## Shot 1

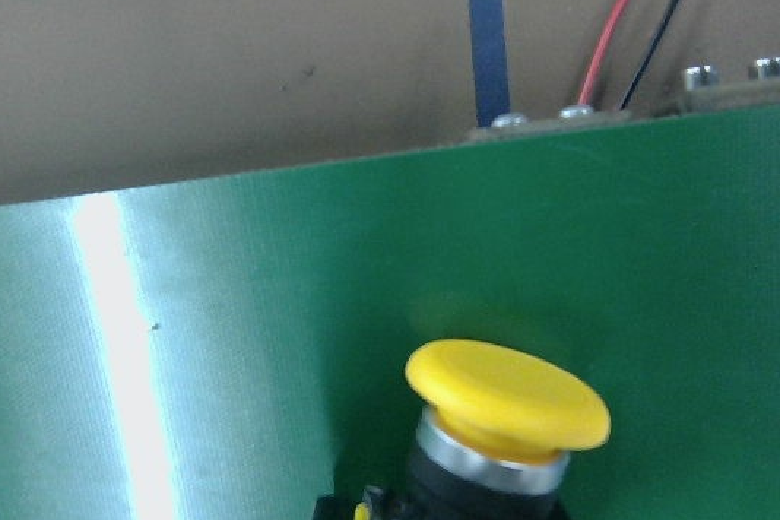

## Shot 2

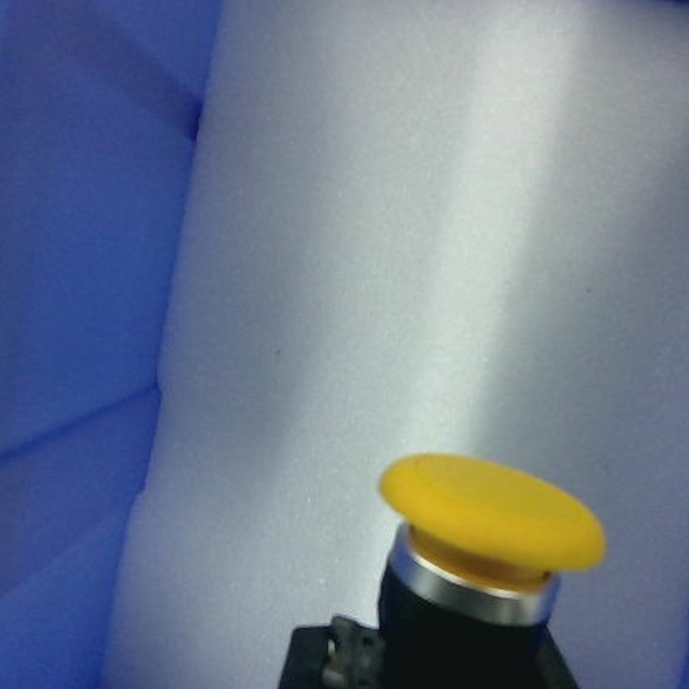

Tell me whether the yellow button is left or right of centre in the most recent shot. Right
